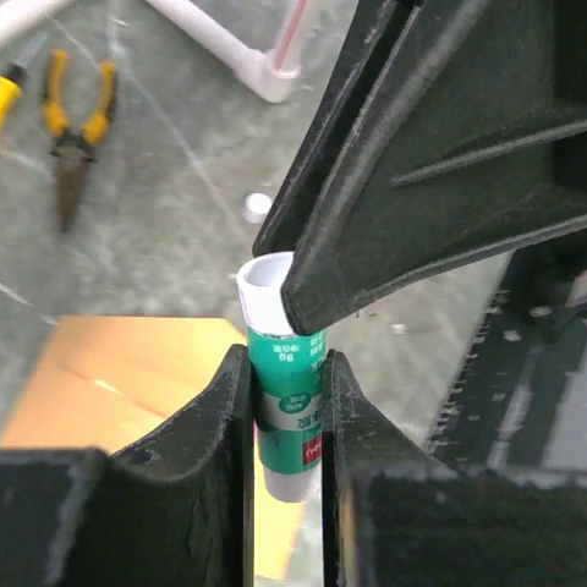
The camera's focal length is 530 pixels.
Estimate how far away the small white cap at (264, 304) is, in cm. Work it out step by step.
Physical size: about 1.8 cm
Edges: (264, 256), (265, 334)
Size in the image = sqrt((265 - 264)^2 + (334 - 256)^2) = 78 px
Depth = focal length * physical size / size in the image = 530 * 1.8 / 78 = 12.2 cm
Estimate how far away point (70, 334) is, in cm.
38.6
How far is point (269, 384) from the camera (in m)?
0.11
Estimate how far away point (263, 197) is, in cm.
47.2
